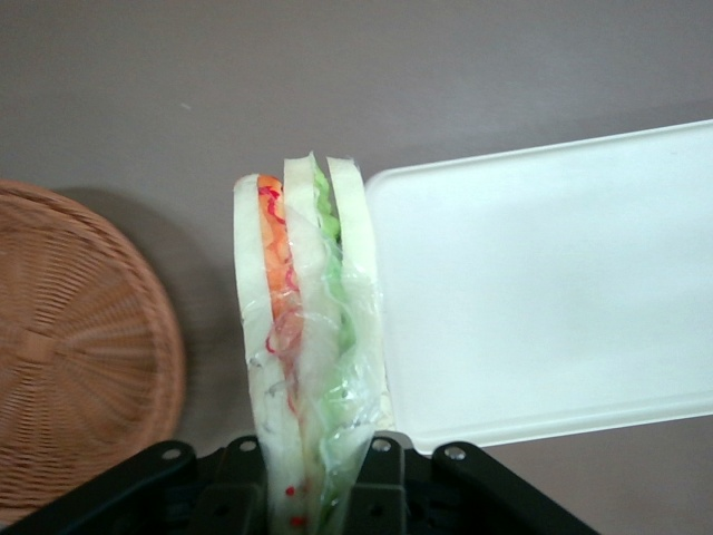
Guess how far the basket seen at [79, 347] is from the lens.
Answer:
The basket seen at [79, 347] sits about 38.8 centimetres away.
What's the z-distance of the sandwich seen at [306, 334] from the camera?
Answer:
About 12.6 centimetres from the camera.
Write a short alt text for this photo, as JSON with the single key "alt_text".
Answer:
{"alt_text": "A wrapped sandwich at a black gripper, between a round woven item and a white tray on a grey surface."}
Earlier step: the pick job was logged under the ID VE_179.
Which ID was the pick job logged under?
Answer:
It was VE_179.
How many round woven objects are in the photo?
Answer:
There is one round woven object.
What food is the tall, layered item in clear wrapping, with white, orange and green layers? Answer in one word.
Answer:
Sandwich
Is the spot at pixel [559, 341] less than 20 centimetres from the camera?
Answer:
no
